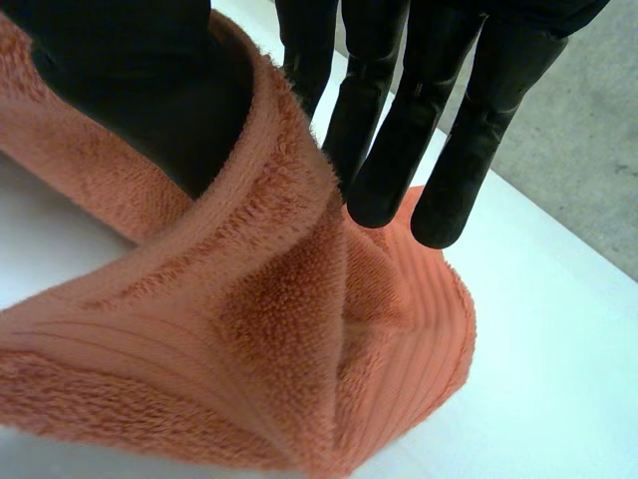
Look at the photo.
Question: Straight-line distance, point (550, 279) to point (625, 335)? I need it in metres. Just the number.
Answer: 0.098

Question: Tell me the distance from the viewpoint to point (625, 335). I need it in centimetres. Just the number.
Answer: 44.0

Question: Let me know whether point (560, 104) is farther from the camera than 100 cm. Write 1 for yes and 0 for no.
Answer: 0

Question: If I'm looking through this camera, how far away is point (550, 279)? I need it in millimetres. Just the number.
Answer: 458

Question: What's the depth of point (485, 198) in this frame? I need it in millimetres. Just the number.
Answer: 534

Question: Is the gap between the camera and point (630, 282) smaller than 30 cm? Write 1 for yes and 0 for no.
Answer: 0

